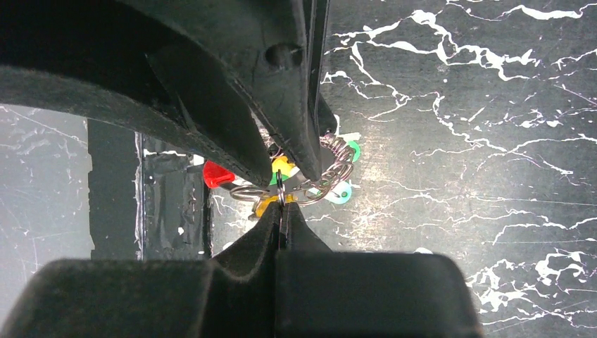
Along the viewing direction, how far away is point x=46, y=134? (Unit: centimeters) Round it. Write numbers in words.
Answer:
thirty centimetres
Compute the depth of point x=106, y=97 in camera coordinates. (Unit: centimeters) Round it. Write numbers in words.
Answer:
seven centimetres
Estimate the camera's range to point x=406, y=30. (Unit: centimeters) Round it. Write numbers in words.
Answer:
twenty-seven centimetres
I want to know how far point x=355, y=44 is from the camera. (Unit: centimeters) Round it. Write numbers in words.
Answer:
twenty-seven centimetres
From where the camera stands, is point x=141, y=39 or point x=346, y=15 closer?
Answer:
point x=141, y=39
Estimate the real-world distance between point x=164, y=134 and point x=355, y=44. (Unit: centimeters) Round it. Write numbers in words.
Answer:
twenty-three centimetres
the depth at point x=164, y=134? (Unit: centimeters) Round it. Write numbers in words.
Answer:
nine centimetres
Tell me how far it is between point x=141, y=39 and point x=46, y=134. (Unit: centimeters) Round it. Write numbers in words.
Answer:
thirty-one centimetres
